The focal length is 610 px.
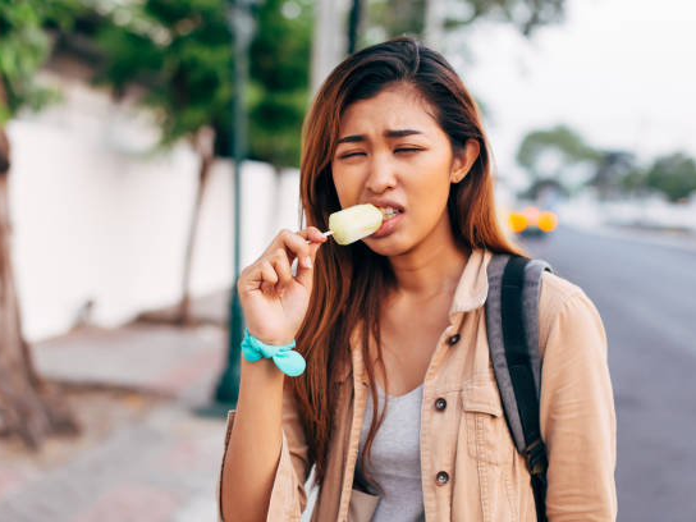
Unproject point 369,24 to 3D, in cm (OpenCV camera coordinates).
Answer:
(43, -481, 1253)

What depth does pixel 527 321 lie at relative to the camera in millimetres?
1480

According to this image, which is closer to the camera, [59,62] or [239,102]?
[239,102]

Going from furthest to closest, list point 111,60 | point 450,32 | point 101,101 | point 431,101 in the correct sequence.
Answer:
1. point 450,32
2. point 101,101
3. point 111,60
4. point 431,101

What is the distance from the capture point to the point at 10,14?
4.07 metres

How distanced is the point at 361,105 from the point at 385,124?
0.10 meters

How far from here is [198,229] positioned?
41.4ft

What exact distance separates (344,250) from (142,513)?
3.00 metres

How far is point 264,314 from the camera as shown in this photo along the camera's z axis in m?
1.56

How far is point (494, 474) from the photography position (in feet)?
4.80

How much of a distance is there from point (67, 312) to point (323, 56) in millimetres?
5292

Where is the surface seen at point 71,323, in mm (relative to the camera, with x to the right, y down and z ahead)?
(-3880, 870, 8675)

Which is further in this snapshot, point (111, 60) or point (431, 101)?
point (111, 60)

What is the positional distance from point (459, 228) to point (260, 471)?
2.88 ft

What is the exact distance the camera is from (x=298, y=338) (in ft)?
5.91

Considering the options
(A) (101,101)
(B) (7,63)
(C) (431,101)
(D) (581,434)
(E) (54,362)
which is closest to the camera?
(D) (581,434)

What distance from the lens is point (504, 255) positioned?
173 cm

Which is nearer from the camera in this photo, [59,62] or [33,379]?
[33,379]

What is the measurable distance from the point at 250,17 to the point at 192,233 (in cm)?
414

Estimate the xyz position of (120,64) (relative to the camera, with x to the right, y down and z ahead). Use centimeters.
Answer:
(-308, -267, 840)

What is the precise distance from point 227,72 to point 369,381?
22.8 ft

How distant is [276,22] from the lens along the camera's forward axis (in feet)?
27.1

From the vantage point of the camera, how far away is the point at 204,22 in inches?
316
